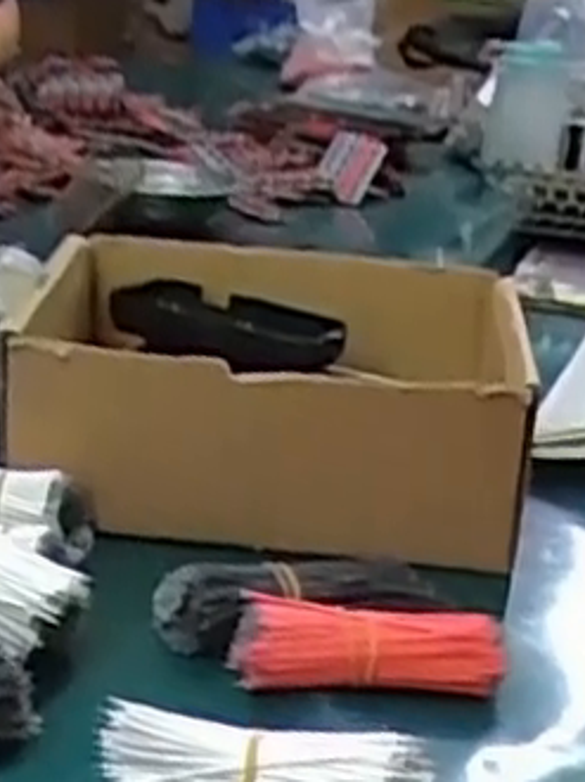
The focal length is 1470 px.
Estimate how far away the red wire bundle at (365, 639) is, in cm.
51.5
